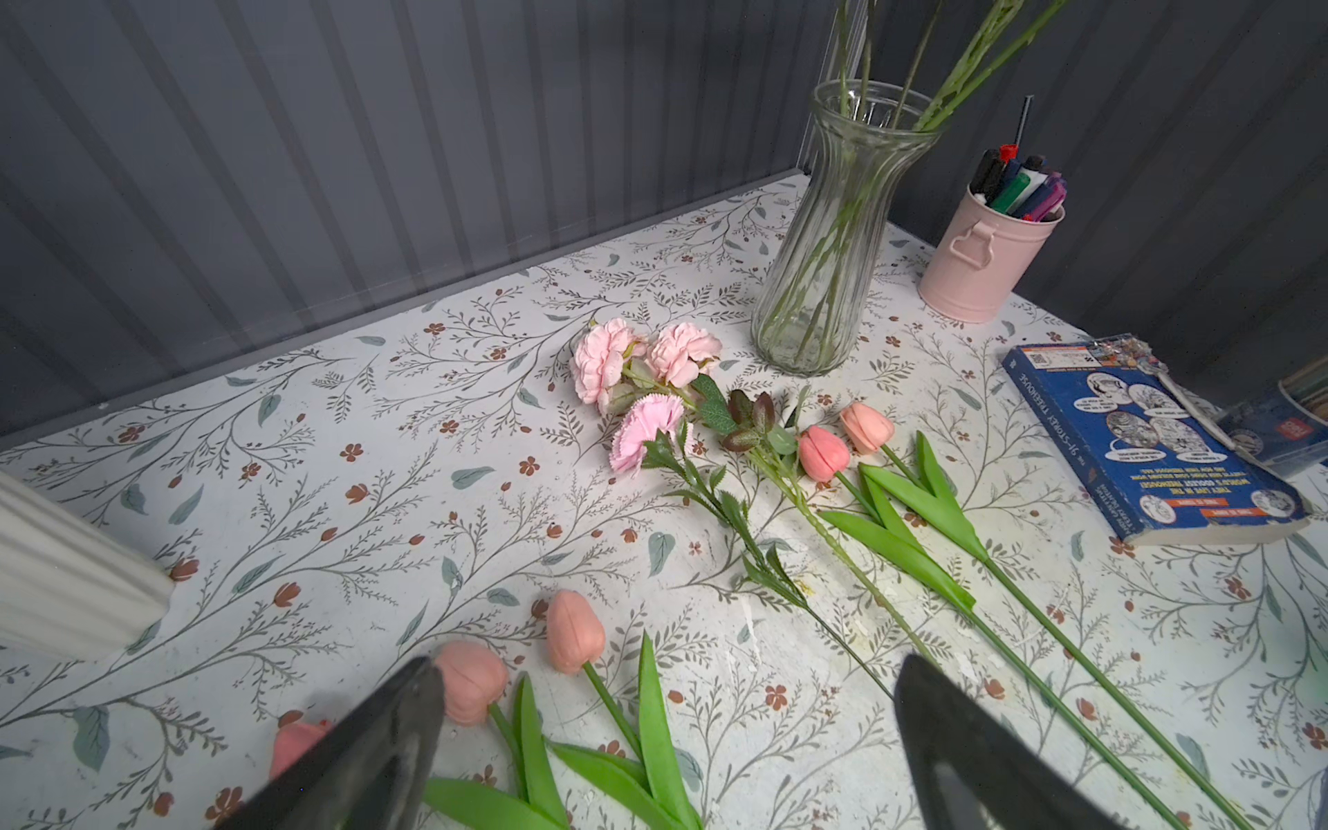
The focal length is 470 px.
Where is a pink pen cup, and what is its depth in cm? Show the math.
Position in the image: (989, 246)
Endpoints: (946, 231), (1024, 270)
Size in pixels = √((1024 − 946)² + (270 − 231)²) = 87 px
Physical size ≈ 8.7 cm
Distance = focal length × physical size / size in pixels = 470 × 8.7 / 87 = 47.0 cm
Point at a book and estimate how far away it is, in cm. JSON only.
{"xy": [1173, 491], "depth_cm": 37.1}
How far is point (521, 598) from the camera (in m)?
0.312
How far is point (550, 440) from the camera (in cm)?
39.5
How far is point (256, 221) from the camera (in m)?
0.402
